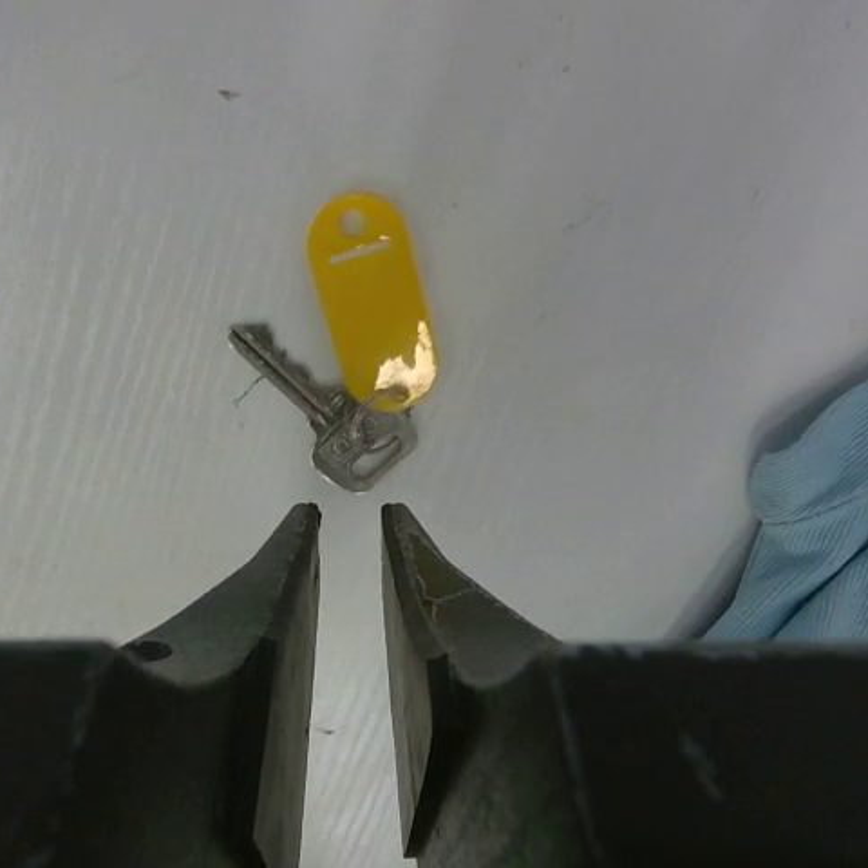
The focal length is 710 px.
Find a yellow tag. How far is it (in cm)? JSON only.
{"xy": [362, 261], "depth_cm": 15.3}
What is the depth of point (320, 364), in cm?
16.1
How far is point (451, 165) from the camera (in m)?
0.150
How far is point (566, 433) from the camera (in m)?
0.183
